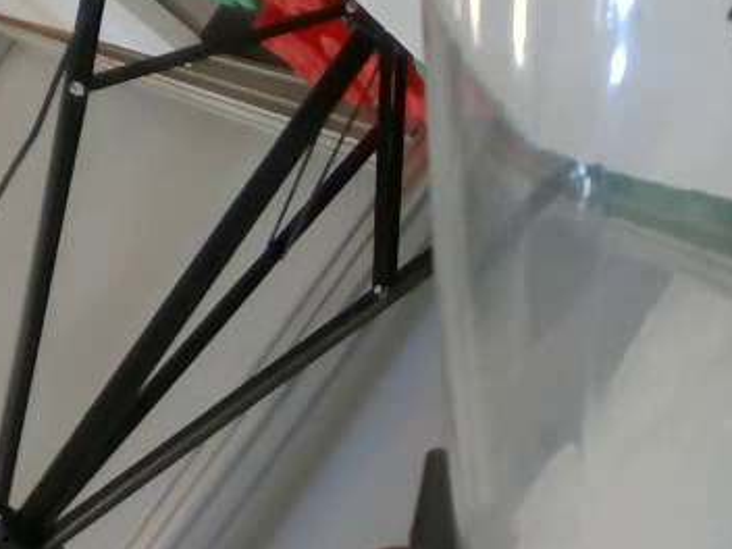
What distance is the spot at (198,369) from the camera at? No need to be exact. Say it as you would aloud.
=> One hundred twenty-six centimetres
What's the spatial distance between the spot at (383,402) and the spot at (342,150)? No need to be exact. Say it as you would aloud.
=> Twenty-four centimetres
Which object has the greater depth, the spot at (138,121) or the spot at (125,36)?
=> The spot at (138,121)
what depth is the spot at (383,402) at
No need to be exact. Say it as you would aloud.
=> One hundred ten centimetres
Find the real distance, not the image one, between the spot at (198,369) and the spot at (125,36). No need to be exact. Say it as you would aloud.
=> Thirty-seven centimetres
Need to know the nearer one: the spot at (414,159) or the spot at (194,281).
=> The spot at (194,281)
